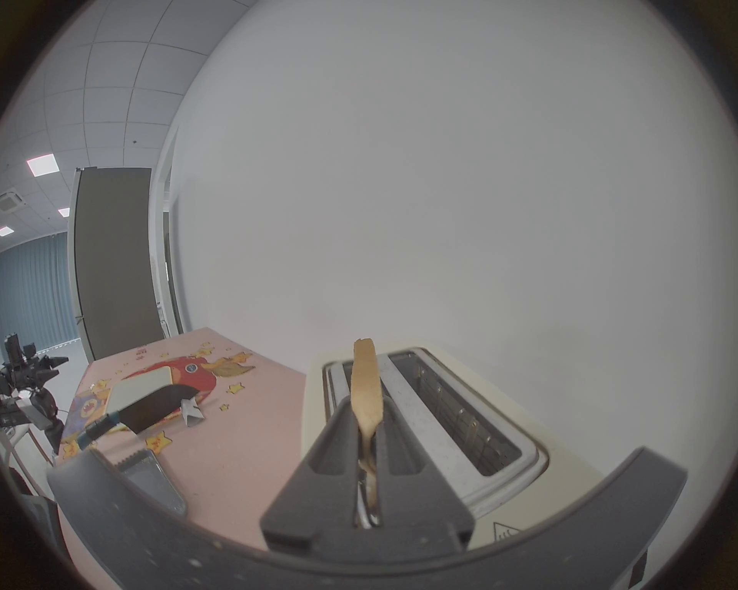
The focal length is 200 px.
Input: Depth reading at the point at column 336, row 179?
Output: Around 0.300 metres.
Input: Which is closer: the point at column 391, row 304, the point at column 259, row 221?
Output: The point at column 391, row 304 is closer to the camera.
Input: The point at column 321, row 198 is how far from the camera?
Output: It's about 0.322 metres away.
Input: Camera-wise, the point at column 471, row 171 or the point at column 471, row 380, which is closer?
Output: the point at column 471, row 380
